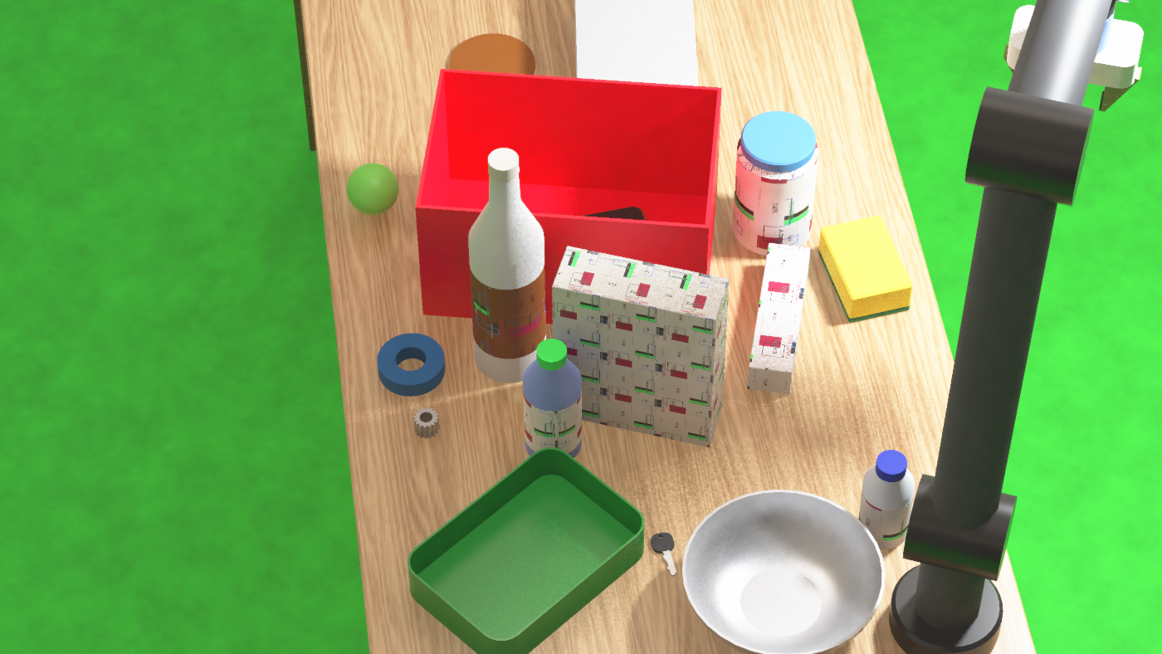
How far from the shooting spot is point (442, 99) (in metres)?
3.077

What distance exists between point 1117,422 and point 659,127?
3.759ft

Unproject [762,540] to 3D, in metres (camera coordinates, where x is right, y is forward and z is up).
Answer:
(0.180, 2.865, -0.212)

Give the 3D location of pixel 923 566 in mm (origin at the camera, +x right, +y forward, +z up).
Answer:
(324, 2731, -227)

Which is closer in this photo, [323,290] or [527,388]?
[527,388]

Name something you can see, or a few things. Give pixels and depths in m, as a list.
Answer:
- tray (526, 554): 2.870 m

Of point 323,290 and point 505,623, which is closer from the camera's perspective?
point 505,623

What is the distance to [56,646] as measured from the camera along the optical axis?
3745 millimetres

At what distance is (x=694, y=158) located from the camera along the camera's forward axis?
3133 mm

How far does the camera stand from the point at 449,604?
2781 millimetres

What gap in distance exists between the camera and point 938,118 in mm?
4348

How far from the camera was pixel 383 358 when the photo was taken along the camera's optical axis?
3.012 m

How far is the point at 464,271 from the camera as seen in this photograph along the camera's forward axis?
118.65 inches

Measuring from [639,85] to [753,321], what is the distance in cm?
27.8

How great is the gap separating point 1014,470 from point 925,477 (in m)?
1.264

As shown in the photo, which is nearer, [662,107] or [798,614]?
[798,614]

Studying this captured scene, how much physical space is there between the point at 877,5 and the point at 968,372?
2052mm

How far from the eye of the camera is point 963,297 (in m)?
4.121
